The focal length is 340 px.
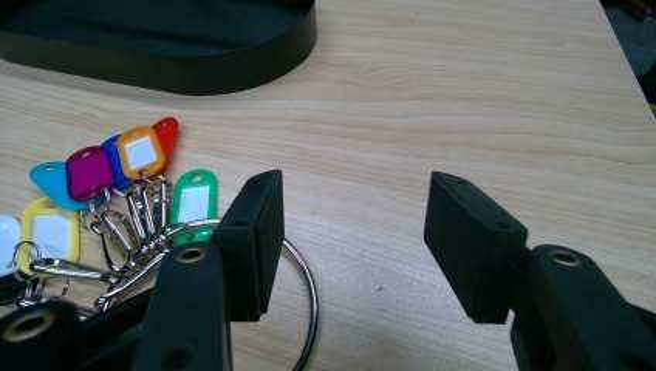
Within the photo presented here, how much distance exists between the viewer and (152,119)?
0.701 feet

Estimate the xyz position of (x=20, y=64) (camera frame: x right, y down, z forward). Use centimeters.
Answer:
(-23.6, -9.3, 25.7)

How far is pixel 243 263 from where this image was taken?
0.243 feet

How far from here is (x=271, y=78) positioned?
0.23 m

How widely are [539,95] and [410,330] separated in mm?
180

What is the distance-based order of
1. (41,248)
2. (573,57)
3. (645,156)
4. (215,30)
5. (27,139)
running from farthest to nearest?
1. (215,30)
2. (573,57)
3. (27,139)
4. (645,156)
5. (41,248)

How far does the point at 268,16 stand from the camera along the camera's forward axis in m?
0.29

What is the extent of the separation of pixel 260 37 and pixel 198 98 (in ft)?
0.26

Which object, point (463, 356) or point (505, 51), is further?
point (505, 51)

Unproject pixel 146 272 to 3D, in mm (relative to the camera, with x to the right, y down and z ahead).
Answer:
(-76, 37, 141)

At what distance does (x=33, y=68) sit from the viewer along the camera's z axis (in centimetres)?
25.4

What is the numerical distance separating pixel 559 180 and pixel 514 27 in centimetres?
16.4

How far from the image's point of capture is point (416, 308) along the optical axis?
136 millimetres

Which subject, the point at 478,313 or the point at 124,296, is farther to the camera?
the point at 124,296

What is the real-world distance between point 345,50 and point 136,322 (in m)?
0.24

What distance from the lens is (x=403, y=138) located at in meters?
0.20

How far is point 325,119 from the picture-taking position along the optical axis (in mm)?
209
